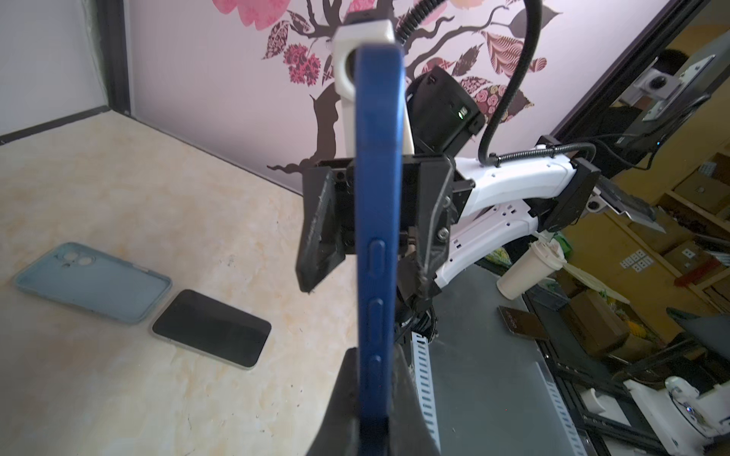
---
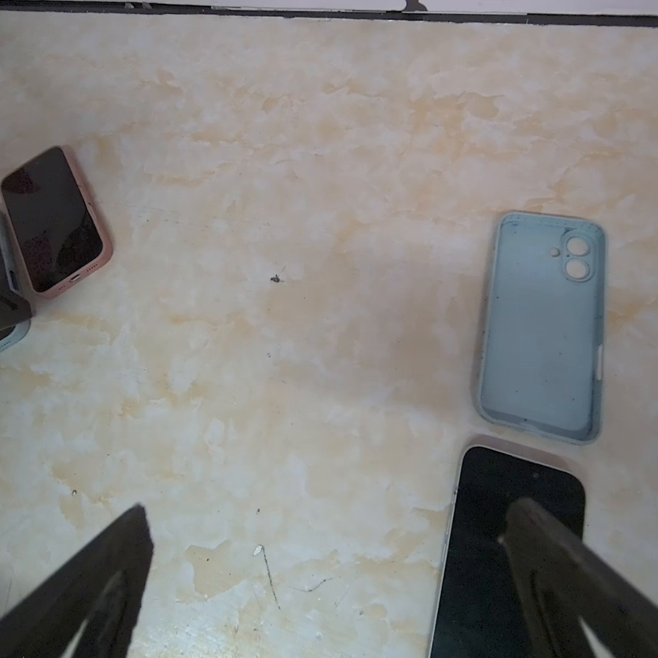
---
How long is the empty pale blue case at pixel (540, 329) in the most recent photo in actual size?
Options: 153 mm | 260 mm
153 mm
